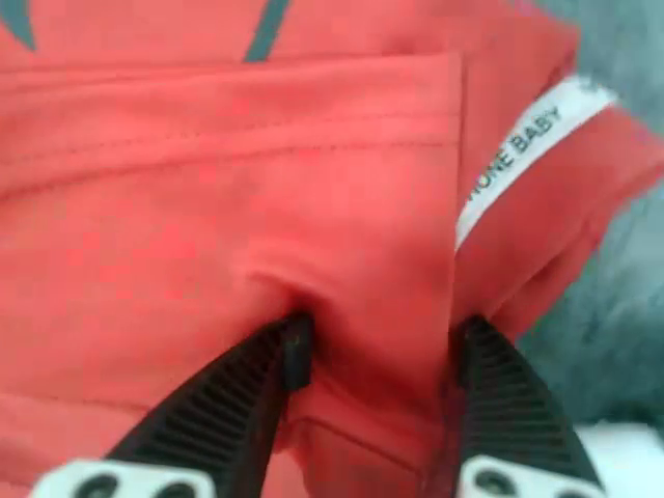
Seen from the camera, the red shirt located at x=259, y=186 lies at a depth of 11.4 cm.
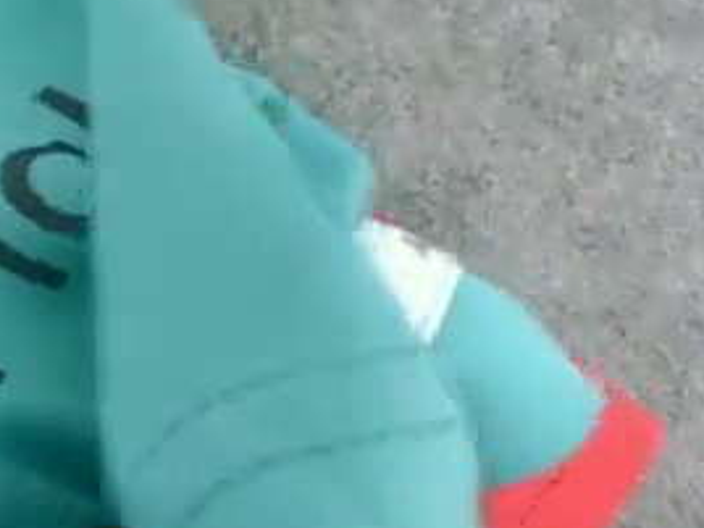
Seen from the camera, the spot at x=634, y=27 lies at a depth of 31.0 cm.
